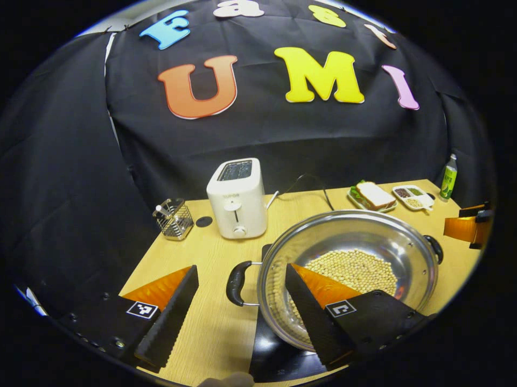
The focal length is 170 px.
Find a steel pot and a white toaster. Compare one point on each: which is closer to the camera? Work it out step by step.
Steel pot: at (348, 231), depth ≈ 25.3 cm
White toaster: at (237, 198), depth ≈ 33.4 cm
Compare the depths: 25.3 < 33.4
Answer: steel pot
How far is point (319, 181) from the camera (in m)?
0.616
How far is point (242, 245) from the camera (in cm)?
37.6
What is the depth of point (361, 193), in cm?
42.9
